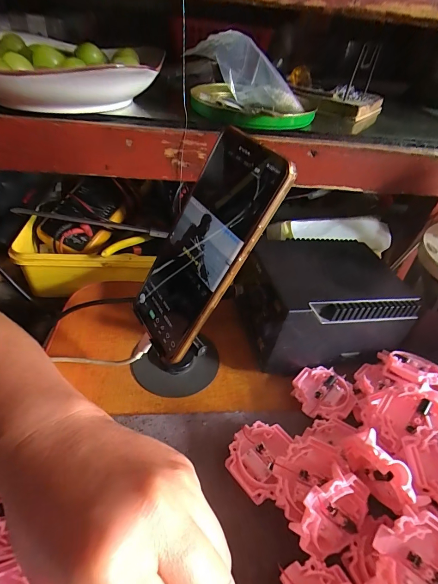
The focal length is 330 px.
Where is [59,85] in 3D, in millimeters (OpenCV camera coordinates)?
(-121, -157, 249)

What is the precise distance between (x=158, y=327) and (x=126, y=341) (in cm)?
8.5

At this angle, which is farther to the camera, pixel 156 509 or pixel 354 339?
pixel 354 339

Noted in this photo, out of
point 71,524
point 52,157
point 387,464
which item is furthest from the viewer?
point 52,157

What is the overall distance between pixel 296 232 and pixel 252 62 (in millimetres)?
183

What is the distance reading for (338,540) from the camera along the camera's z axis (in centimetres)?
20.3

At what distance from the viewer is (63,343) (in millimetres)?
323

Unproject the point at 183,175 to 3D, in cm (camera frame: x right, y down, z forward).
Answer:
(-3.6, -11.7, 33.0)

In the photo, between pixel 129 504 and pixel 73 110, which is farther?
pixel 73 110

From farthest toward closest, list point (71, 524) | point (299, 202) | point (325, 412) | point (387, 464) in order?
1. point (299, 202)
2. point (325, 412)
3. point (387, 464)
4. point (71, 524)

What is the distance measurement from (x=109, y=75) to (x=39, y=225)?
275 mm

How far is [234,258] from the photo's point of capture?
0.702 feet

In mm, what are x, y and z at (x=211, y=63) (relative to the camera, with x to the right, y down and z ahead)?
(-12, -390, 557)

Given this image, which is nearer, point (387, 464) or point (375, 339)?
point (387, 464)

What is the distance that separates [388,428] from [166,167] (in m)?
0.294

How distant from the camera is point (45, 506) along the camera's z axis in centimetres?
14.0

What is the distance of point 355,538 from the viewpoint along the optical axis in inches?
8.25

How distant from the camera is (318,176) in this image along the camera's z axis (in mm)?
345

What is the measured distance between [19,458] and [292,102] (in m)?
0.384

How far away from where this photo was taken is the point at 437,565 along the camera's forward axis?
17.7 centimetres

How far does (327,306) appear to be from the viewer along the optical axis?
0.276 meters

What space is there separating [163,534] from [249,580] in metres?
0.116

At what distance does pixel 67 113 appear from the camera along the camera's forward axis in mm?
282
